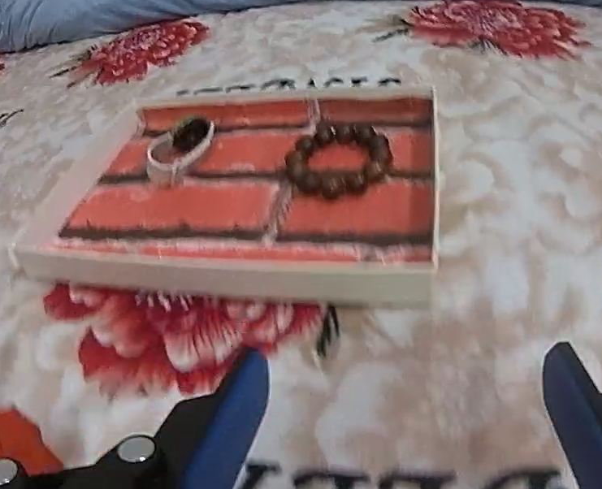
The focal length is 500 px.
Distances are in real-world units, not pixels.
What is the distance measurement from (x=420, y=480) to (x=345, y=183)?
23.3cm

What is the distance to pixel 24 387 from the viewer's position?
0.303 m

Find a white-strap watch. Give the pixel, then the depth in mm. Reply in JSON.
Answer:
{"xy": [180, 152], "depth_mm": 446}

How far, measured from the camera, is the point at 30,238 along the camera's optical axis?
0.382 m

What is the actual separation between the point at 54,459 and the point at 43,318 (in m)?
0.125

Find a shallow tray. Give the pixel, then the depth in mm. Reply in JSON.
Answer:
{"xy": [239, 277], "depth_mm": 313}

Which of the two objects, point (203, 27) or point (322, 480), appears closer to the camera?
point (322, 480)

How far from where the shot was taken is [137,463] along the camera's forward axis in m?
0.078

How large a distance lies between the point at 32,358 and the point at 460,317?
298mm

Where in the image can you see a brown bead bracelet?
(339, 162)

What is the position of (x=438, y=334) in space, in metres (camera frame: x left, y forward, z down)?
(-0.079, 0.284, 0.053)

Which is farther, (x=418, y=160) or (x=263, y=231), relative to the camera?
(x=418, y=160)

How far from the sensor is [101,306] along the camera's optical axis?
1.149 feet

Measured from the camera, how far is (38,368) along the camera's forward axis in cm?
31.5

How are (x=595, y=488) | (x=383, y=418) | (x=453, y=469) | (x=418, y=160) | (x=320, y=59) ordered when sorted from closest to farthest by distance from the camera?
(x=595, y=488) → (x=453, y=469) → (x=383, y=418) → (x=418, y=160) → (x=320, y=59)

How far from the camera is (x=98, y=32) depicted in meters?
0.908

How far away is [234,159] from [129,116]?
0.157 m

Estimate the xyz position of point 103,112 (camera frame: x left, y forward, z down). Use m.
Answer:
(0.266, 0.608, -0.166)

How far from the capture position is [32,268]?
0.373m

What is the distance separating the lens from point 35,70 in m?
0.863
